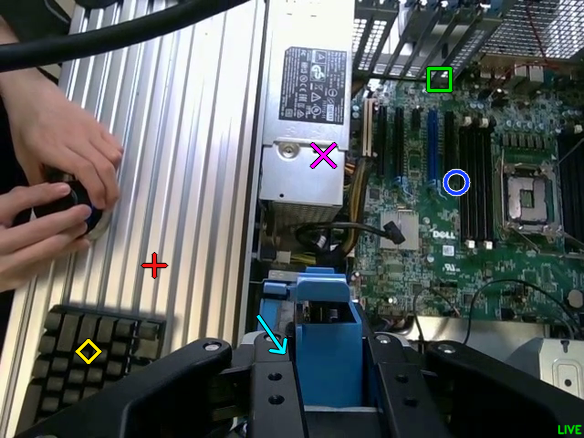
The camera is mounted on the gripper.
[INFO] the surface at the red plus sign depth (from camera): 425 mm
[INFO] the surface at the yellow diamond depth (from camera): 373 mm
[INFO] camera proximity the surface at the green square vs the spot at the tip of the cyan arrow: the spot at the tip of the cyan arrow
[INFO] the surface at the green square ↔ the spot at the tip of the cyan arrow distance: 449 mm
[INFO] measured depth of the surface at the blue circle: 428 mm
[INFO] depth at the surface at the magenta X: 275 mm
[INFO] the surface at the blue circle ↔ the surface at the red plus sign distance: 373 mm
